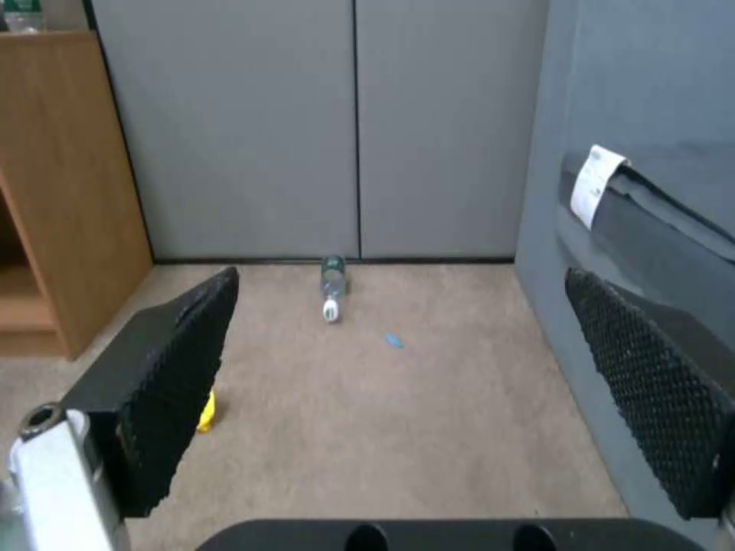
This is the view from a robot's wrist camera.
[INFO] the spot at (403, 386) ↔ the spot at (36, 389) distance (centimetres): 68.6
[INFO] the spot at (409, 219) distance to camera (centimetres): 100.1
[INFO] closest to lens, the spot at (92, 128) or the spot at (36, 389): spot at (36, 389)
[INFO] deeper of the spot at (315, 71) and the spot at (658, 287): spot at (315, 71)
[INFO] which farther the spot at (604, 504) or the spot at (403, 386): spot at (403, 386)
